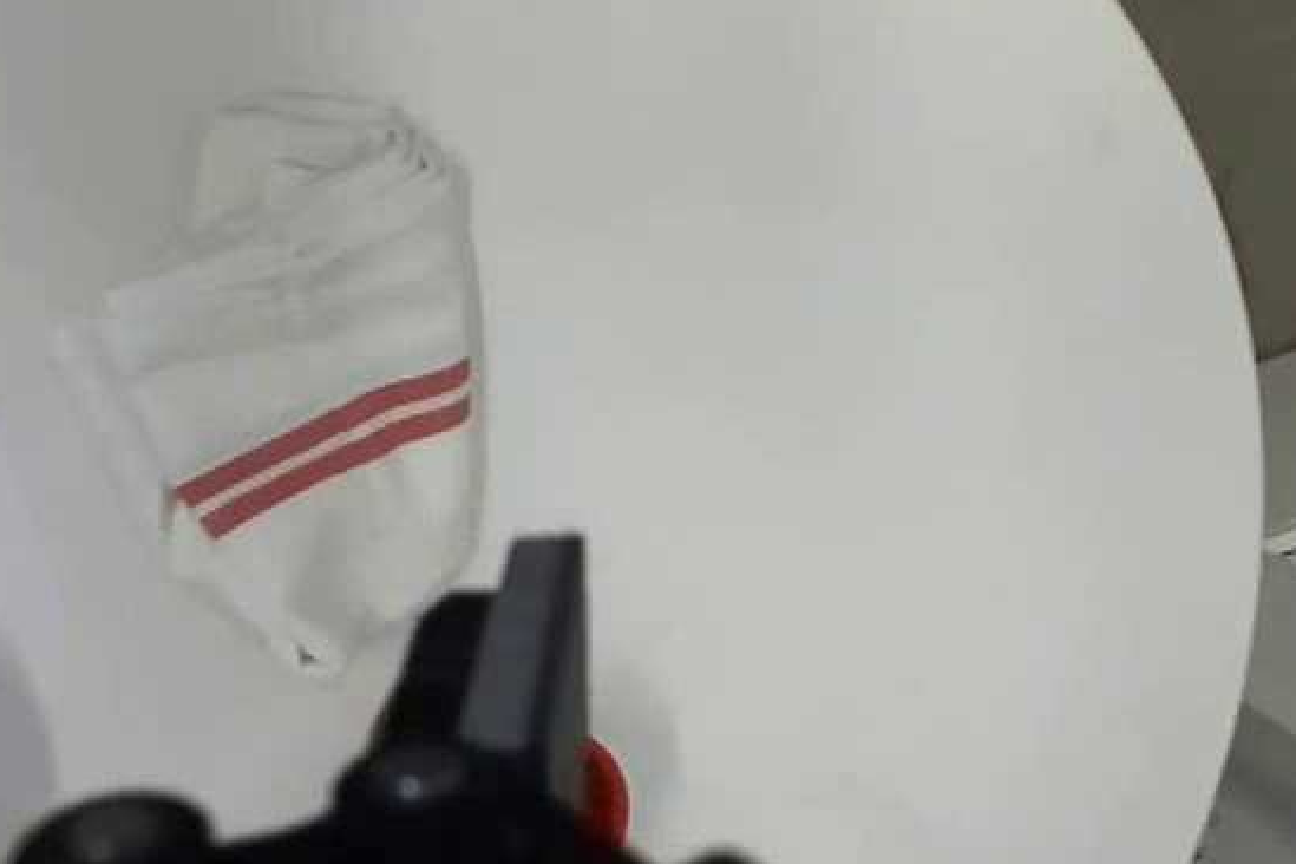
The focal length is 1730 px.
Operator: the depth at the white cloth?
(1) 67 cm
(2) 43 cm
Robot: 1
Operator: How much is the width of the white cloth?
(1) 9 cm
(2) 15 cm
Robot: 2
